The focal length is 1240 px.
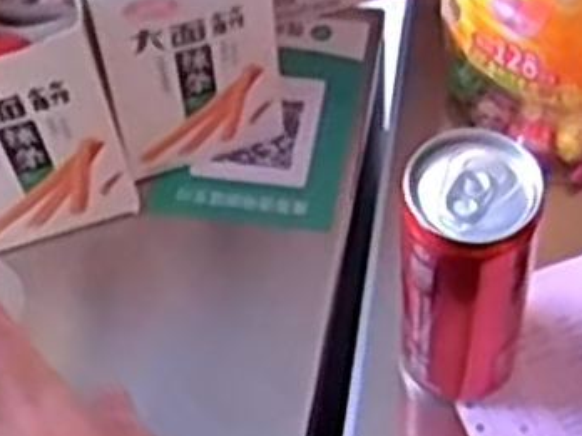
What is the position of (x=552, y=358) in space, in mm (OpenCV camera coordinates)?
(125, 67, 584)

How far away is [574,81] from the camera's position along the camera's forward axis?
1.866 ft

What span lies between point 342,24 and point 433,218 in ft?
0.85

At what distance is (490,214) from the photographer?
46.9cm

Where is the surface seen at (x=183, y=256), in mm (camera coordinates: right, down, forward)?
(-57, 21, 691)

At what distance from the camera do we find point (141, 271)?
689 millimetres

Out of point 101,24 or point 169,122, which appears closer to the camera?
point 101,24

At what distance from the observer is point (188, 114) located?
61.8 cm

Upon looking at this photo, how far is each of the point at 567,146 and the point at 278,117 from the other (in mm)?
150

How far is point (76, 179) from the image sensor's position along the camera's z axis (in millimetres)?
600

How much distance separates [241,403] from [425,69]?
217 millimetres

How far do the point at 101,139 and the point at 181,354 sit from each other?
158mm

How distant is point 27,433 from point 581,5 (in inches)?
12.23

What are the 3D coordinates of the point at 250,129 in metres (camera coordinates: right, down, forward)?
(-0.020, -0.045, 0.647)

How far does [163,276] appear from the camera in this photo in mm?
691

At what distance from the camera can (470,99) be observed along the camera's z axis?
652mm

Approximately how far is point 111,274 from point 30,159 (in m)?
0.12

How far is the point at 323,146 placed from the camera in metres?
0.66

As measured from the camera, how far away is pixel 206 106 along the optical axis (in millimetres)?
616
